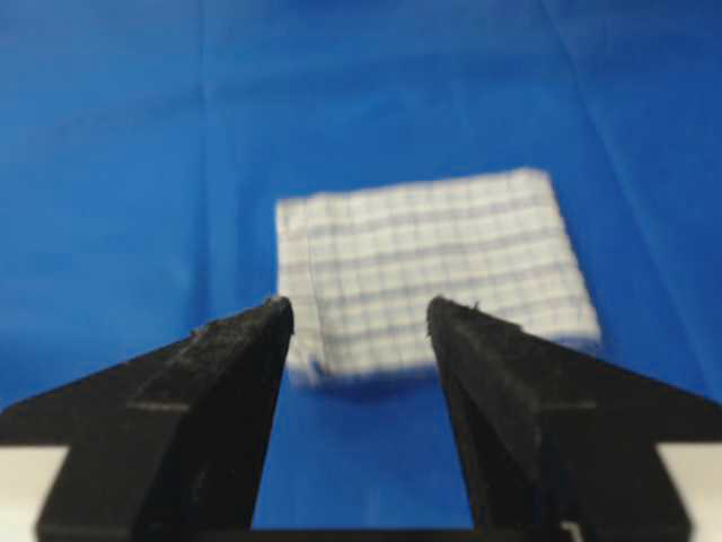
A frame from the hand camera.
What is the depth value of pixel (458, 117)? (in millimeters) Write numbers in words. Five hundred thirteen millimetres.
More than 800 millimetres between the camera and pixel (133, 18)? Yes or no? No.
Depth of pixel (411, 138) from the viewer? (in millimeters) Write numbers in words. Five hundred four millimetres.
Please determine whether pixel (89, 160) is closer to the camera than pixel (332, 288). Yes or no? No.
Find the distance between pixel (329, 494) and the camera. (in millimeters) Write numbers in words. Three hundred seventy millimetres.
Estimate how far from the lens pixel (689, 73) is. (in millimeters) Write numbers in words. Five hundred twenty-six millimetres.
